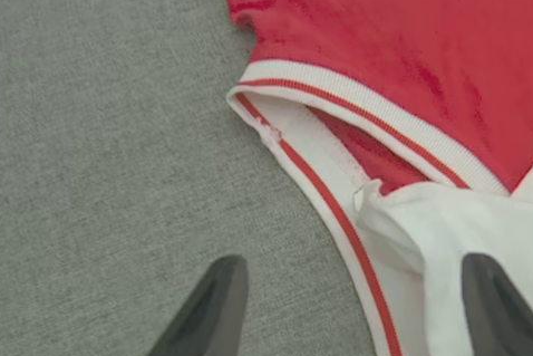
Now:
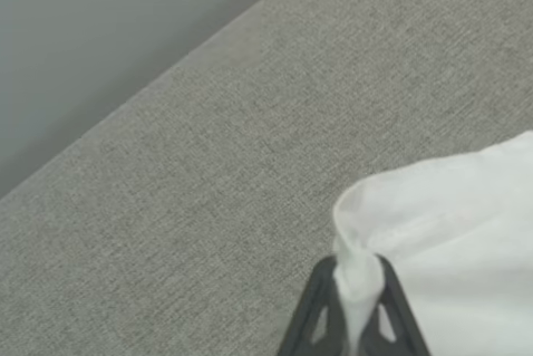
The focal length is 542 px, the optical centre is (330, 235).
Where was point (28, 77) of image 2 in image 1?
out of view
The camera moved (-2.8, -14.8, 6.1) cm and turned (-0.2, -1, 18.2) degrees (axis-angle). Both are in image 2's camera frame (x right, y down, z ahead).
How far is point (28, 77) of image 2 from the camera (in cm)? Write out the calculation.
In image 1: out of view, so can't triangulate
Estimated depth ≈ 40.5 cm
